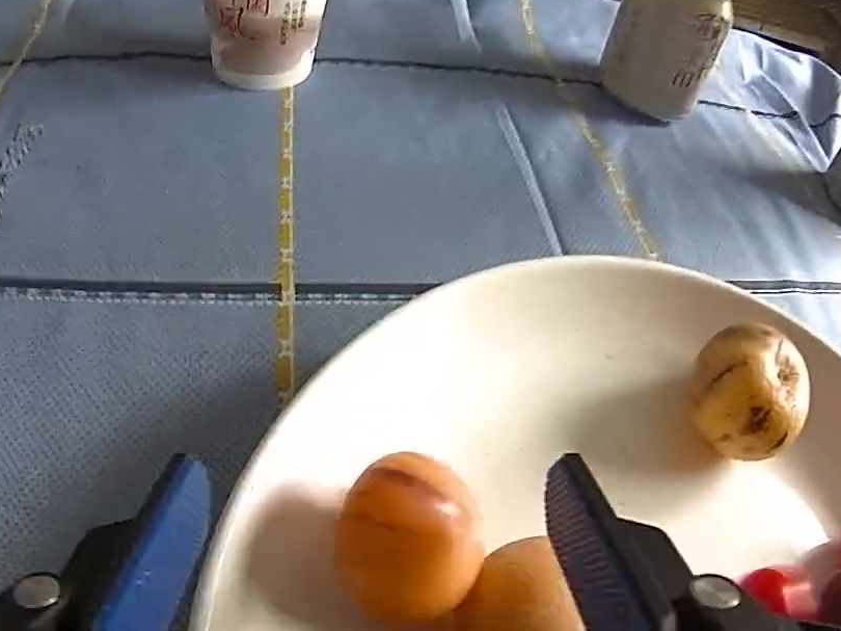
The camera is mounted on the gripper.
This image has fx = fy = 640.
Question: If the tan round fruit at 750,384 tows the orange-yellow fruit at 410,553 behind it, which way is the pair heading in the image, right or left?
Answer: right

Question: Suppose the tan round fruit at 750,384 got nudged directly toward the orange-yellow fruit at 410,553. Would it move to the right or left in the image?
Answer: left

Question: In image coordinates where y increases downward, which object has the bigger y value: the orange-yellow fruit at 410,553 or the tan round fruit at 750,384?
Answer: the orange-yellow fruit

